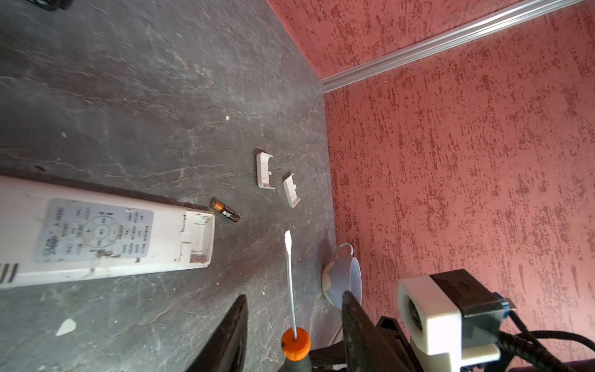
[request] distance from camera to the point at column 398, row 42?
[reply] Its depth is about 24.5 inches.
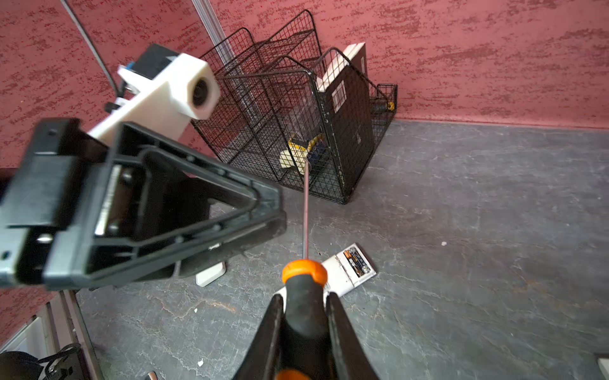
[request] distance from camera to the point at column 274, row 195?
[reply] Its depth is about 4.2 inches.
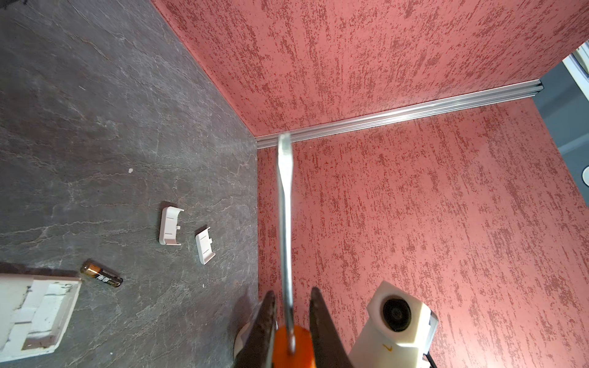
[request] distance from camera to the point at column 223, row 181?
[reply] Its depth is about 20.3 inches.
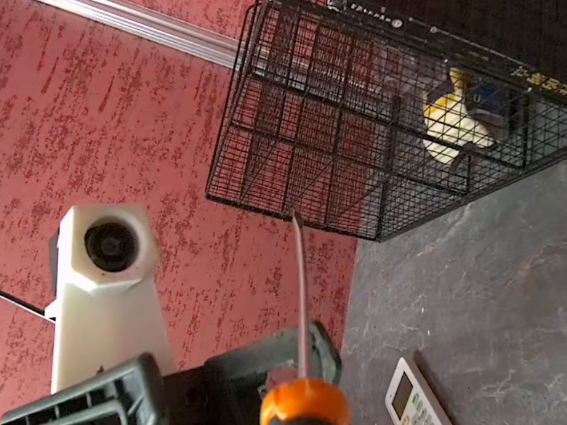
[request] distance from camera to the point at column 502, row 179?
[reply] Its depth is about 17.0 inches.
